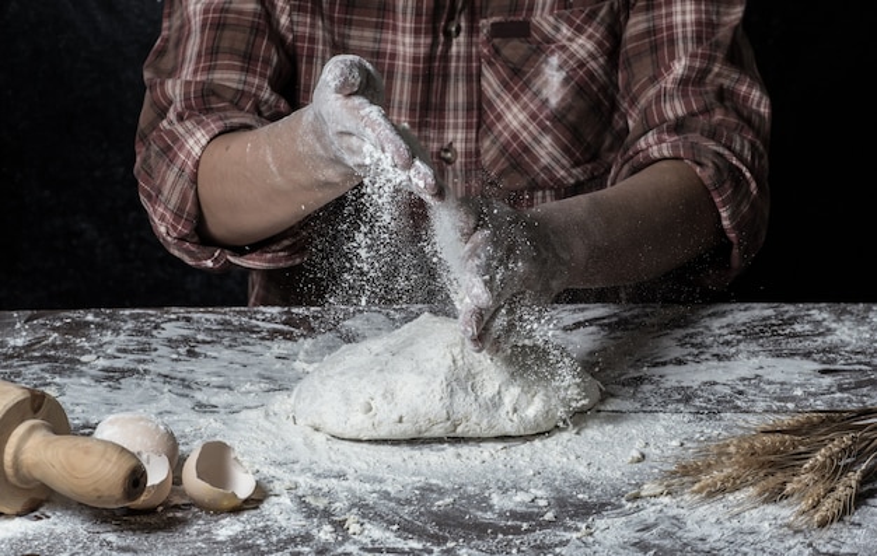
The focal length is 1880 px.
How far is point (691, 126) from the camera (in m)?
1.97
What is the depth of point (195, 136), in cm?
186.7
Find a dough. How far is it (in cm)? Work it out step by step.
Location: (440, 388)
Opposite edges: (294, 391), (597, 385)
Size in the image = sqrt((597 - 294)^2 + (391 - 385)^2) = 303 px
Physical size: about 25.0 cm
Depth = focal length * physical size / size in the image = 1880 * 25.0 / 303 = 155.1 cm
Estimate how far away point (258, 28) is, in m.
1.96
